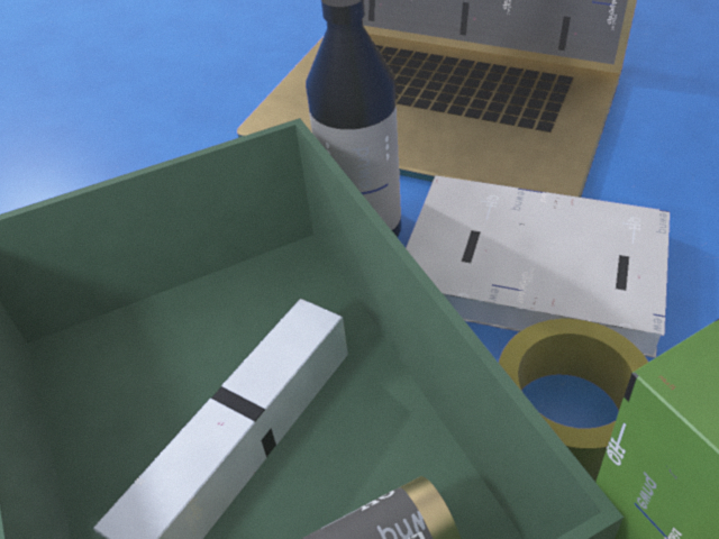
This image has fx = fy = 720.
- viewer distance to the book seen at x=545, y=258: 571 millimeters
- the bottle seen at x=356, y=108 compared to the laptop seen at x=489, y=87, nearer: The bottle
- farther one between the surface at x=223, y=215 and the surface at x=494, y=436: The surface at x=223, y=215
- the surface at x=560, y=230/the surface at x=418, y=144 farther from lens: The surface at x=418, y=144
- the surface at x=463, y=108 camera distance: 756 millimeters
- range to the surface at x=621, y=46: 770 millimeters
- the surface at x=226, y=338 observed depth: 571 millimeters
